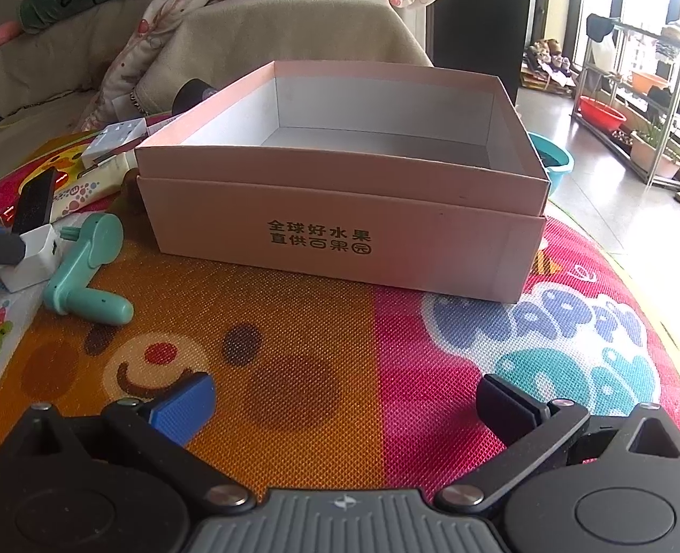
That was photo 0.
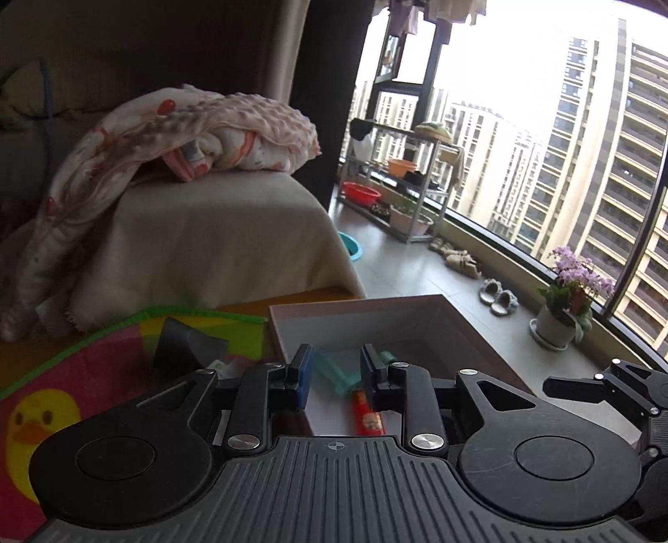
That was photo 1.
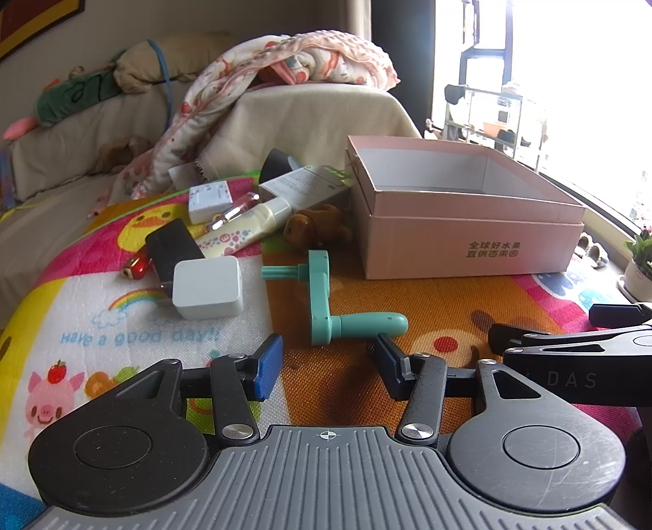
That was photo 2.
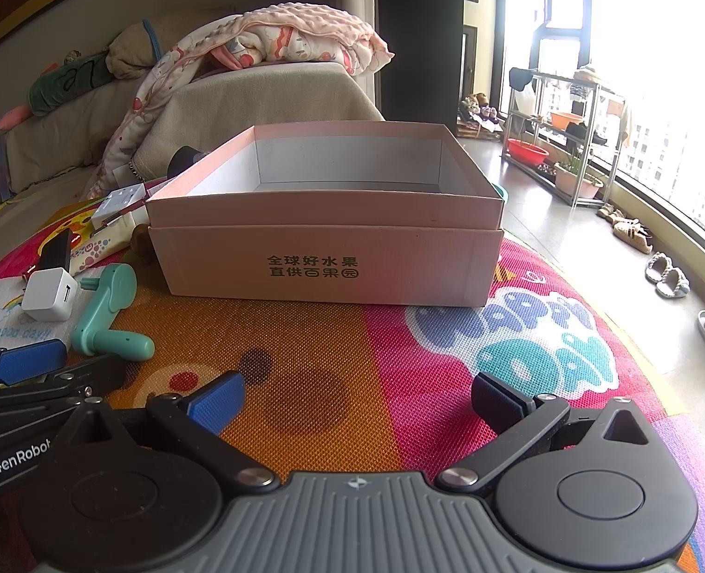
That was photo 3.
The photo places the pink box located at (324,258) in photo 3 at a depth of 0.181 m.
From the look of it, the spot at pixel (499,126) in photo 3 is 2.853 m from the camera.
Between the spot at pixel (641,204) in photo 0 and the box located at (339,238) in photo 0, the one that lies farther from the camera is the spot at pixel (641,204) in photo 0.
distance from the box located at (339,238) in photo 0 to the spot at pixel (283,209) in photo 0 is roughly 0.029 m
